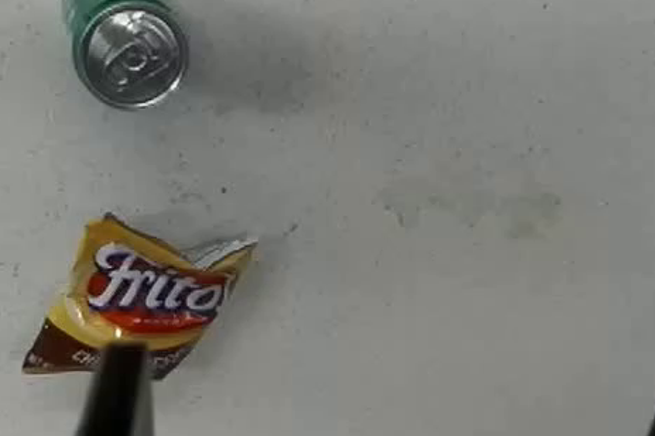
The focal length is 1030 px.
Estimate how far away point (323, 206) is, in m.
0.662
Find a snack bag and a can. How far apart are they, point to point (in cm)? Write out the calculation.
Snack bag: pixel (146, 295), depth ≈ 62.6 cm
Can: pixel (120, 20), depth ≈ 48.4 cm
Difference across the image ≈ 13.2 cm
Depth difference = 62.6 - 48.4 = 14.2 cm
Total distance = √(difference across the image² + depth difference²) = √(13.2² + 14.2²) = 19.4 cm
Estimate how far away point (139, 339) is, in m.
0.641
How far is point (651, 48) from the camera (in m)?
0.651
